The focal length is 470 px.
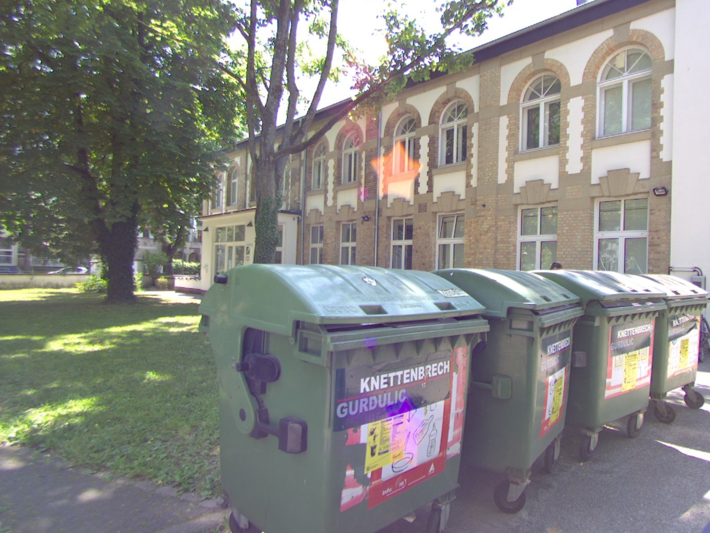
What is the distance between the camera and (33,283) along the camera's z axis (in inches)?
985

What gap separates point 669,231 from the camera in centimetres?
1014

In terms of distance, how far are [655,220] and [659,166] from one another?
113 cm

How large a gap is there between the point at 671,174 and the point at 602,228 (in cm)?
208

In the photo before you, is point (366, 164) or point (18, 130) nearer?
point (18, 130)

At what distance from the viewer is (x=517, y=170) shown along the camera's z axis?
1295cm

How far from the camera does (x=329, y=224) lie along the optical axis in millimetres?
19220

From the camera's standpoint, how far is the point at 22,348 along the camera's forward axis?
711cm

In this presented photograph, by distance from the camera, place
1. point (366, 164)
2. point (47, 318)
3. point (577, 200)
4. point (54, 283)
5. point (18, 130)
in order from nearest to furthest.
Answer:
point (47, 318) → point (577, 200) → point (18, 130) → point (366, 164) → point (54, 283)

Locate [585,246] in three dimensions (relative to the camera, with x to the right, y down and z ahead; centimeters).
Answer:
(564, -46, 1148)

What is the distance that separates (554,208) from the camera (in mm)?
12792

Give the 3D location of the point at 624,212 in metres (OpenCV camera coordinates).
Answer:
(6.37, -1.22, 11.09)

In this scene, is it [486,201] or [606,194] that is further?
[486,201]

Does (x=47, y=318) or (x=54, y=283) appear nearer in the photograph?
(x=47, y=318)

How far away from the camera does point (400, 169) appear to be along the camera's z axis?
17.2 metres

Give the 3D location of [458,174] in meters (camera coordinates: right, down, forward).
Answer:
(3.19, -2.73, 14.49)

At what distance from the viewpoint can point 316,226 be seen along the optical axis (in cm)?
2095

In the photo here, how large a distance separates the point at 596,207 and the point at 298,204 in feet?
41.5

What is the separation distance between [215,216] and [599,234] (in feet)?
54.5

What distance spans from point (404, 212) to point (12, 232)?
1144 centimetres

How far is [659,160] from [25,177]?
1784 cm

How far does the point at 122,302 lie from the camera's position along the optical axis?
15647 mm

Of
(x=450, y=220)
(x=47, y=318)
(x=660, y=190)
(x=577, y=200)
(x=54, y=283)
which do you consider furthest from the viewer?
(x=54, y=283)
